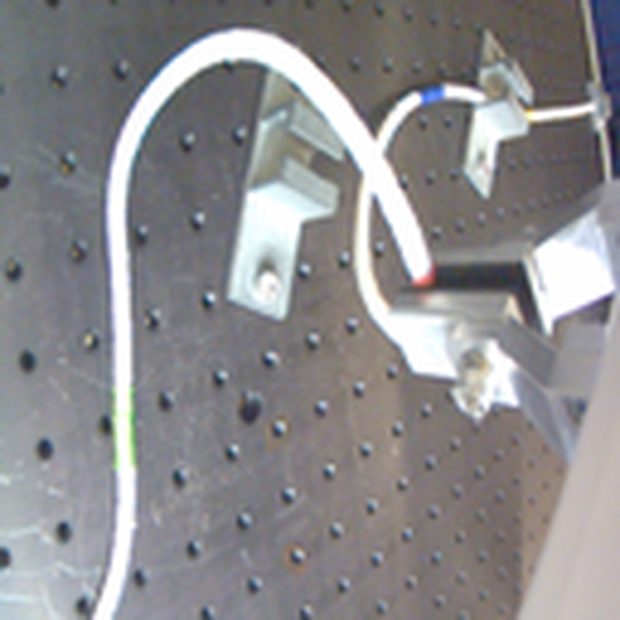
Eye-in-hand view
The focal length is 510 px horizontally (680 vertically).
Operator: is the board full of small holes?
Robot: yes, it is
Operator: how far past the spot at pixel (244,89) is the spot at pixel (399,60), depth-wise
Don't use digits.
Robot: six centimetres
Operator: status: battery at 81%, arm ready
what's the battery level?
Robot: the battery is at 81%.
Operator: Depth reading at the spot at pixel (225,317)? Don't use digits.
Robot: twenty-one centimetres
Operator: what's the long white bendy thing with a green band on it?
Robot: it's a white cable.
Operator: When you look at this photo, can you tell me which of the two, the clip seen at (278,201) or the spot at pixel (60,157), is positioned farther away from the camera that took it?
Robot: the clip seen at (278,201)
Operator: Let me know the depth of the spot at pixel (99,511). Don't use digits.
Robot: seventeen centimetres
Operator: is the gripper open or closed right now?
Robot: it looks closed, with the white cable's end held at the jaws.
